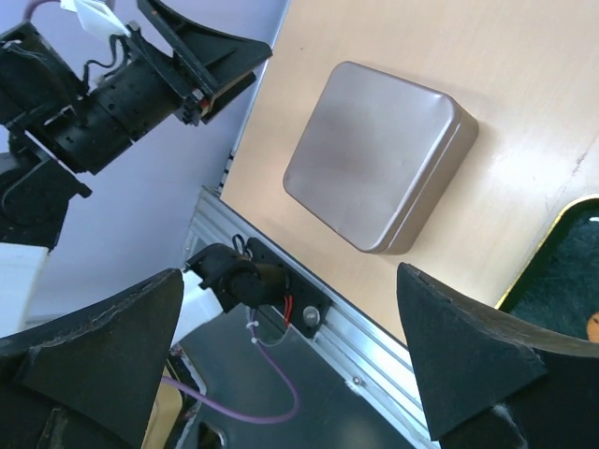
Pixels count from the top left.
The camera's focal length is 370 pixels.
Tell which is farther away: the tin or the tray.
The tin is the farther one.
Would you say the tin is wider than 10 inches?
no
